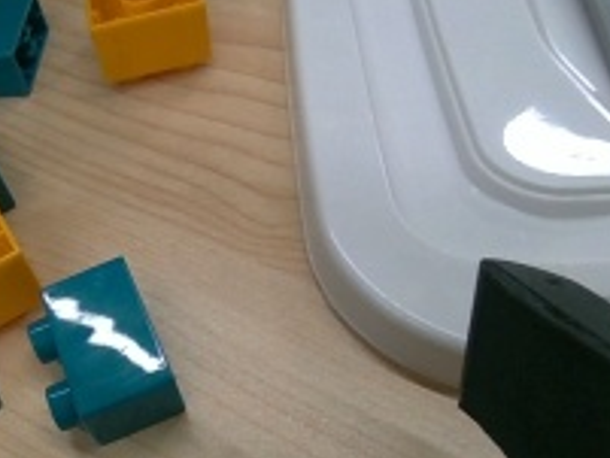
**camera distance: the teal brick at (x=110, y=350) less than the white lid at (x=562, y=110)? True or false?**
true

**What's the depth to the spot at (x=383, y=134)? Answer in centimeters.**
16.4 centimeters

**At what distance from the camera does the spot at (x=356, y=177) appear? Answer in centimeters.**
15.3 centimeters

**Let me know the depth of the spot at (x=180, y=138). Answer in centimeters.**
17.6 centimeters

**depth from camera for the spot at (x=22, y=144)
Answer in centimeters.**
17.6 centimeters

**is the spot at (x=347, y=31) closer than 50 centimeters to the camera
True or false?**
true

